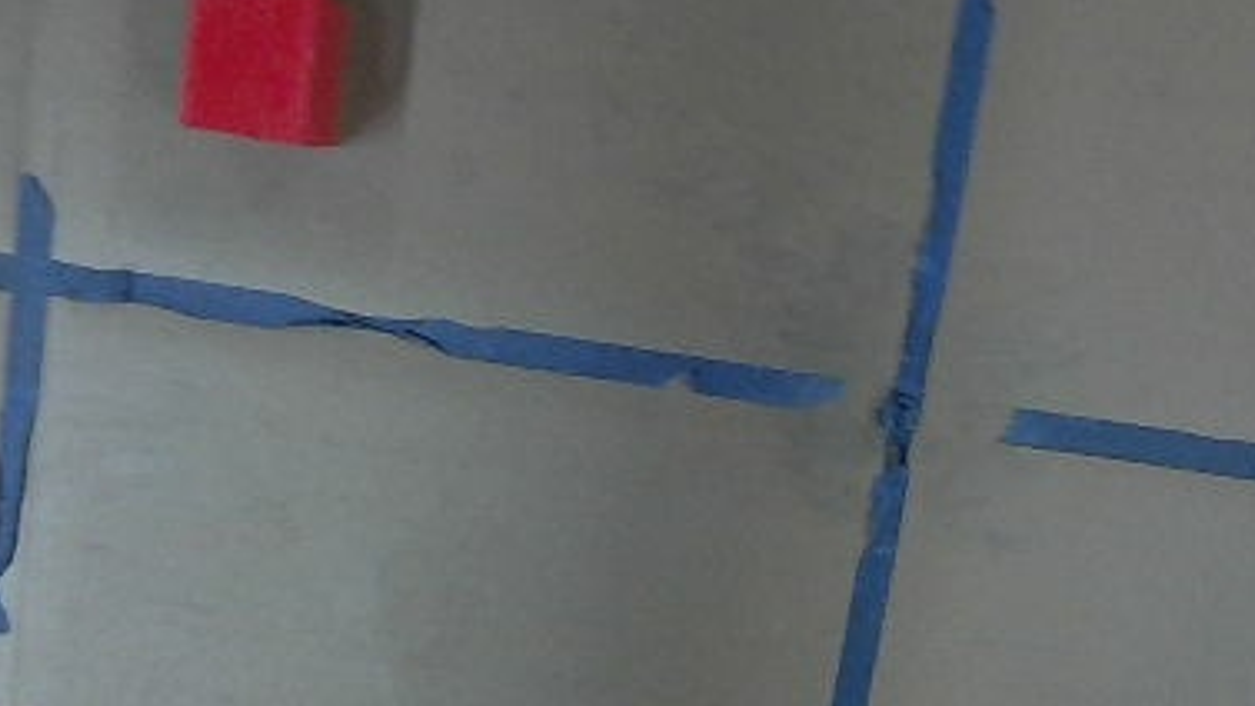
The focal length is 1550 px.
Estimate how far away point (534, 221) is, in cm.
41.1
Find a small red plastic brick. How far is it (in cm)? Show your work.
Pixel: (267, 24)
Endpoints: (191, 14), (347, 30)
Size in the image = √((347 − 191)² + (30 − 14)²) = 157 px
Real size ≈ 3.7 cm
Distance = focal length × real size / size in the image = 1550 × 3.7 / 157 = 36.5 cm
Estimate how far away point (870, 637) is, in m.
0.429
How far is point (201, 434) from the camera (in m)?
0.425
